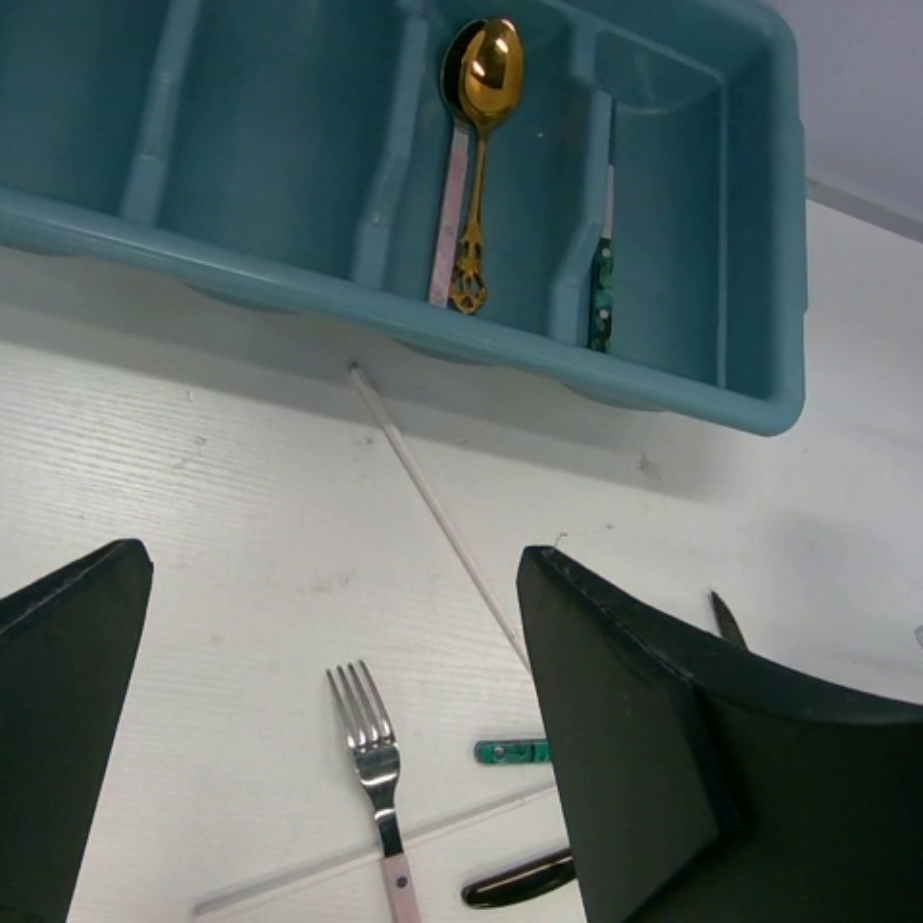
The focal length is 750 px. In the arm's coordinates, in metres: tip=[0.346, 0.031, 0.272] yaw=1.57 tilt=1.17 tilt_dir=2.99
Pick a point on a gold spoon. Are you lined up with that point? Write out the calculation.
Gold spoon: at (491, 85)
Where the gripper would land if lowered straight down: (190, 632)
Error right in the image ≈ 0.164 m
Error up in the image ≈ 0.345 m
Image right, in the arm's axes = (cos(yaw), sin(yaw)) = (cos(1.57), sin(1.57)) = (0.001, 1.000)
Image up, in the arm's axes = (-sin(yaw), cos(yaw)) = (-1.000, 0.001)
Move = error right × image right + error up × image up = 0.164 × (0.001, 1.000) + 0.345 × (-1.000, 0.001) = (-0.345, 0.164) m
New position = tip + move = (0.346, 0.031) + (-0.345, 0.164) = (0.001, 0.195) m
Length of the move = √((-0.345)² + 0.164²) = 0.382 m
Lined up (within 0.02 m)? 0.382 ≥ 0.02, so no
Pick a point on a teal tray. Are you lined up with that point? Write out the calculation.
Teal tray: at (243, 149)
Where the gripper would land if lowered straight down: (190, 632)
Error right in the image ≈ 0.012 m
Error up in the image ≈ 0.280 m
Image right, in the arm's axes = (cos(yaw), sin(yaw)) = (cos(1.57), sin(1.57)) = (0.001, 1.000)
Image up, in the arm's axes = (-sin(yaw), cos(yaw)) = (-1.000, 0.001)
Move = error right × image right + error up × image up = 0.012 × (0.001, 1.000) + 0.280 × (-1.000, 0.001) = (-0.280, 0.012) m
New position = tip + move = (0.346, 0.031) + (-0.280, 0.012) = (0.066, 0.043) m
Length of the move = √((-0.280)² + 0.012²) = 0.280 m
Lined up (within 0.02 m)? 0.280 ≥ 0.02, so no
